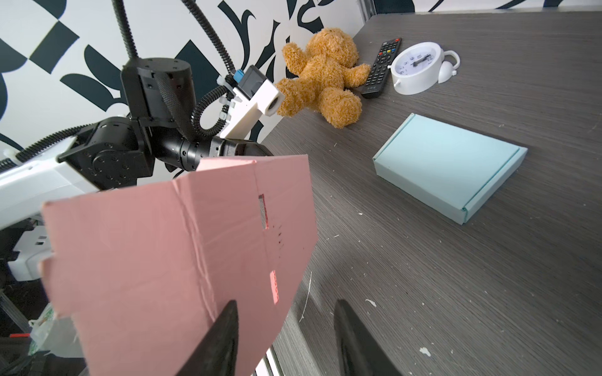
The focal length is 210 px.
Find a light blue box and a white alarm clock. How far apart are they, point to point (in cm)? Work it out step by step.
Light blue box: at (446, 163), depth ≈ 29.6 cm
White alarm clock: at (419, 67), depth ≈ 41.2 cm
Offset across the image ≈ 19.4 cm
Depth offset = 41.2 − 29.6 = 11.6 cm
Straight-line distance = √(offset across the image² + depth offset²) = √(19.4² + 11.6²) = 22.6 cm
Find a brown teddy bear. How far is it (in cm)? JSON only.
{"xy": [323, 67], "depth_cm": 50.8}
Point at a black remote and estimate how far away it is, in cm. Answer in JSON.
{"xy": [389, 49], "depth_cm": 51.1}
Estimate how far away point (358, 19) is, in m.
0.69
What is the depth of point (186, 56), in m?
0.54
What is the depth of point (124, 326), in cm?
8.7
